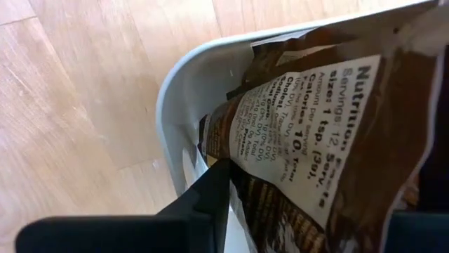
Q1. Tell the distance of the fingers tips to the dark brown pouch at pixel column 330, row 126. Give it in centimetres. Use a full sentence.
A1. The dark brown pouch at pixel column 330, row 126 sits 5.9 centimeters from the gripper's fingertips.

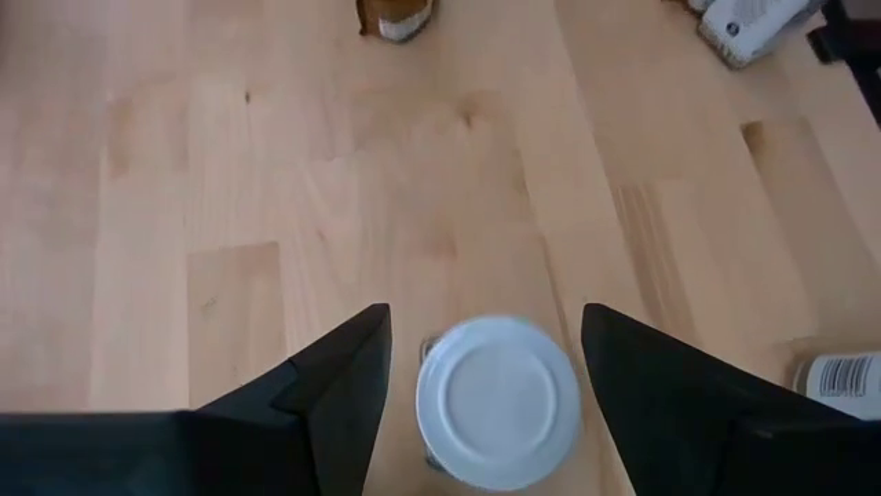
Q2. Tell the distance of the fingers tips to the white-capped jar. Give it in centimetres. Use a full sentence.
A2. The white-capped jar sits 2.3 centimeters from the gripper's fingertips.

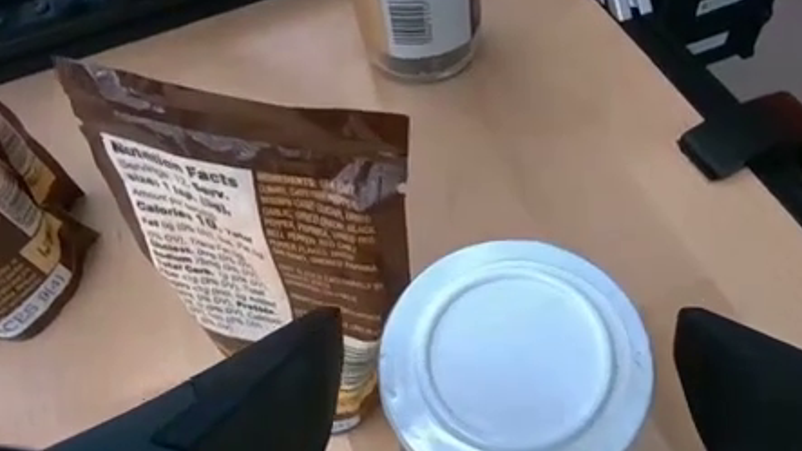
Q3. Tell the distance of the fingers tips to the white-capped jar at pixel column 516, row 368. Give it in centimetres. Use a full sentence.
A3. The white-capped jar at pixel column 516, row 368 sits 1.7 centimeters from the gripper's fingertips.

